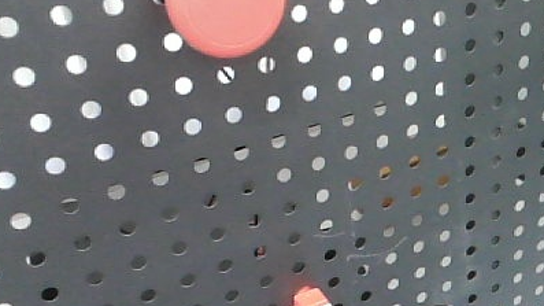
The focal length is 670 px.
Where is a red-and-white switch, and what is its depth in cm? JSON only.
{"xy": [310, 299], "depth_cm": 30.0}
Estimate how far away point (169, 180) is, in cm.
25.2
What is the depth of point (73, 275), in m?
0.249
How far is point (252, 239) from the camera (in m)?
0.280
